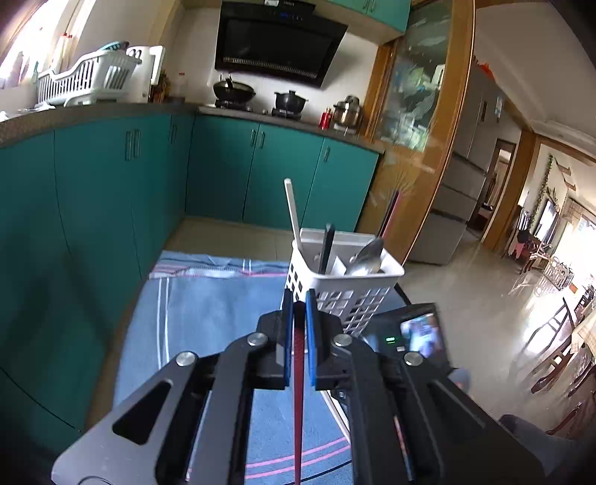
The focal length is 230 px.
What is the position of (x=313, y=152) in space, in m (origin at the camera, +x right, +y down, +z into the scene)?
(0.095, -0.539, 1.396)

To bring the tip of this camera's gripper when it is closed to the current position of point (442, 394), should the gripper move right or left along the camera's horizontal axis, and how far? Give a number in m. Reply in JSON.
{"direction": "right", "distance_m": 0.046}

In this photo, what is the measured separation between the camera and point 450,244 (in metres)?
1.729

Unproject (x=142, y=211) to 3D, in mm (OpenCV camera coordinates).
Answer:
(-642, -106, 789)

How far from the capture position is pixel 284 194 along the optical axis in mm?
1516

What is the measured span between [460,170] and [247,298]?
5.862 ft

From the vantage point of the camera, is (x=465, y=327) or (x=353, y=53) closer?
(x=465, y=327)

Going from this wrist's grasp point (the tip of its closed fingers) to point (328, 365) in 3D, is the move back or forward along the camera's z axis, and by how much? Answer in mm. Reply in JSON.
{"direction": "back", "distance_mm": 62}

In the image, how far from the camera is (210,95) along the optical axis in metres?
1.490

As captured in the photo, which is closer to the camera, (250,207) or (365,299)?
(365,299)

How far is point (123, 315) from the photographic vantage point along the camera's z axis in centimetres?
65.8

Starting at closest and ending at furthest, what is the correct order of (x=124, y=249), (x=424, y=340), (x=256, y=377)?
(x=256, y=377) → (x=424, y=340) → (x=124, y=249)

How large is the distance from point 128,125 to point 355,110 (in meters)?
1.582

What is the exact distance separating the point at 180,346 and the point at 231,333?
0.265 ft

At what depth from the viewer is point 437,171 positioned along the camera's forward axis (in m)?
0.948

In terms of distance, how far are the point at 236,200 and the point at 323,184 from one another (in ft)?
1.940

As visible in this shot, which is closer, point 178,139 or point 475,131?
point 178,139

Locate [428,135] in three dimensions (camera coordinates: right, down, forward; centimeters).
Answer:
(71.1, -54.9, 101.6)

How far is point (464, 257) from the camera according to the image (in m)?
2.279

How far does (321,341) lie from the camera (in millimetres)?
78

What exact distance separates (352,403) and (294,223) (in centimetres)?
21.8

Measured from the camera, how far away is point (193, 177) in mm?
1353

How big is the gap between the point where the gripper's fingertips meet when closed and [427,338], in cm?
14.6

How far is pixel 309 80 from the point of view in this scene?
4.984ft

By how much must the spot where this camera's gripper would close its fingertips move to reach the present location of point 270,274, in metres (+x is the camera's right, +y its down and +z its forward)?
(-0.053, 0.038, 0.317)

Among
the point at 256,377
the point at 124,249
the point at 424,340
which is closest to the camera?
the point at 256,377

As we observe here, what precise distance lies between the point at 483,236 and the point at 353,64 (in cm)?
372.3
